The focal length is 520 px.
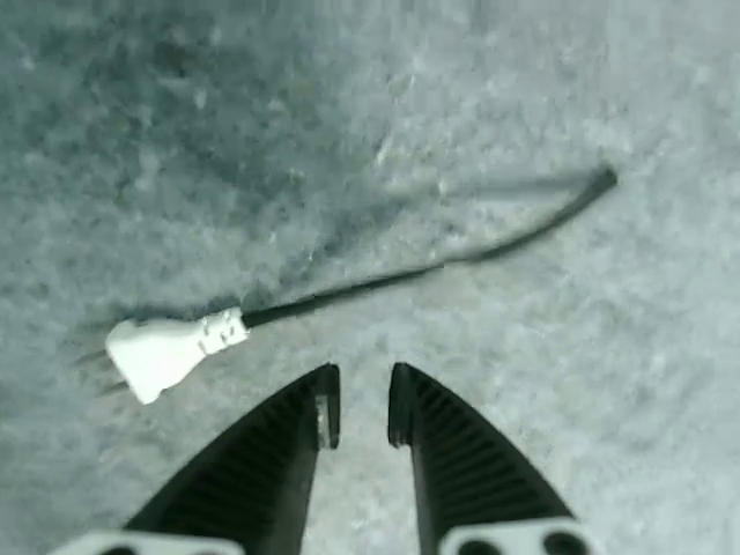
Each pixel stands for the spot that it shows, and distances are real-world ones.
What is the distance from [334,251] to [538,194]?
66 millimetres

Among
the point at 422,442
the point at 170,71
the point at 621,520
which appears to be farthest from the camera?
the point at 621,520

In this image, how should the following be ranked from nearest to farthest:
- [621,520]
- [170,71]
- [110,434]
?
1. [170,71]
2. [110,434]
3. [621,520]

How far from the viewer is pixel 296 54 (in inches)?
5.81

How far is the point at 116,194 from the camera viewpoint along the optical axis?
0.504 feet

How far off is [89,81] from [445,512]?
14.4 cm

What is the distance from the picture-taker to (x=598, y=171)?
0.531 ft

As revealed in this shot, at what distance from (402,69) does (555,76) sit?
0.045m

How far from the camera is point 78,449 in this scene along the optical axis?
0.172 metres

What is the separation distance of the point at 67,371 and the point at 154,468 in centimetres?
4.3

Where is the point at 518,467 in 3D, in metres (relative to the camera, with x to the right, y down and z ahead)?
(0.023, 0.033, 0.092)

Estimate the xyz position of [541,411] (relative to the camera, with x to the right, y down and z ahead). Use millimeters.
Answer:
(54, 46, 180)

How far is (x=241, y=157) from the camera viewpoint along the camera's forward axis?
153 mm

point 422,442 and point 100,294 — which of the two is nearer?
point 422,442

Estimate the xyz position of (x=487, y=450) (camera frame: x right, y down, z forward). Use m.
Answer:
(0.019, 0.032, 0.097)

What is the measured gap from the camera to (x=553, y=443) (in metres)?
0.184

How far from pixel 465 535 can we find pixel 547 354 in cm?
10.8

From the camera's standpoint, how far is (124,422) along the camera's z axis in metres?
0.171

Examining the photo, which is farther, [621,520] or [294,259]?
[621,520]

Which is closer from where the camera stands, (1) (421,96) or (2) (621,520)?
(1) (421,96)

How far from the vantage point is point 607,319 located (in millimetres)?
174

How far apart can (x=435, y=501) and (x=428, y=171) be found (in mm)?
100

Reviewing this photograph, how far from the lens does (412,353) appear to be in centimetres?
17.1
